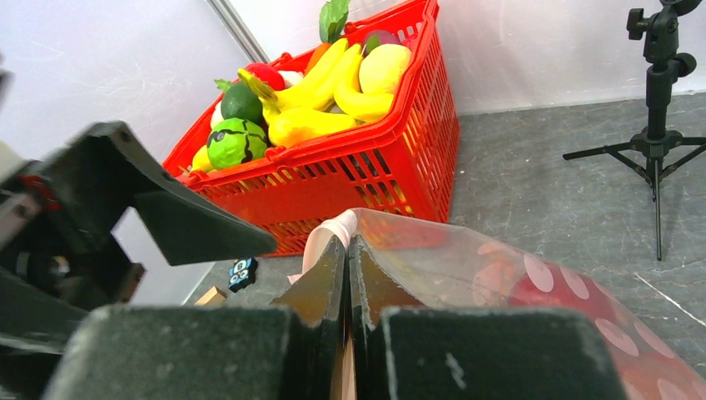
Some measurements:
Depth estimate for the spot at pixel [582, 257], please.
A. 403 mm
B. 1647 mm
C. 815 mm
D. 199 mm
A
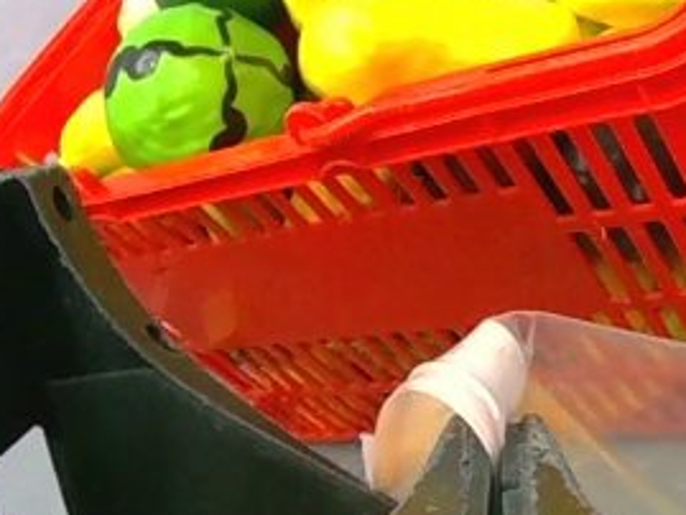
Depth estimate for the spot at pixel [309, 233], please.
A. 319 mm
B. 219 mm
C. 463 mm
C
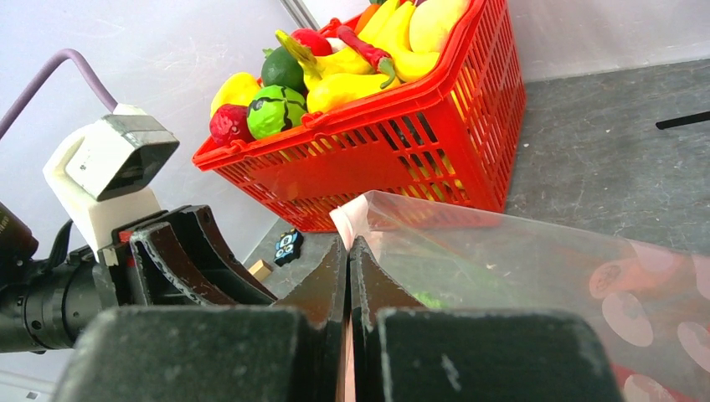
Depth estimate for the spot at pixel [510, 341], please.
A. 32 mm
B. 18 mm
A
